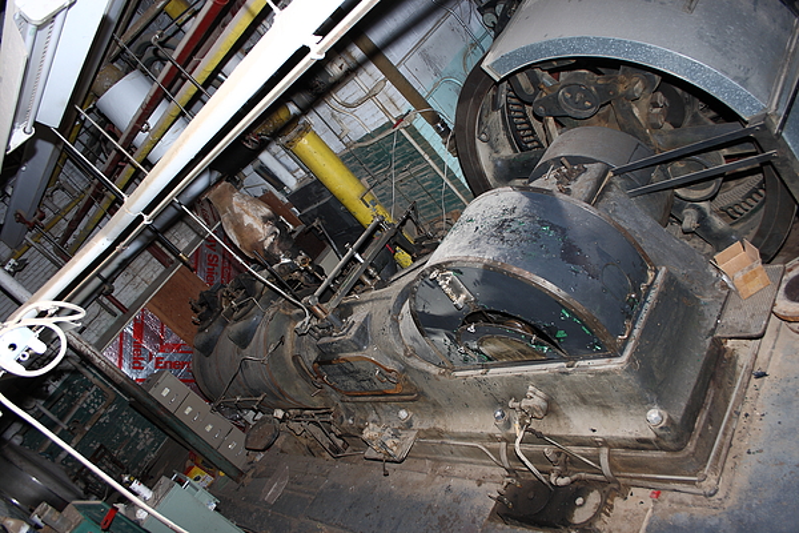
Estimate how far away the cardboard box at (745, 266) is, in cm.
204.7
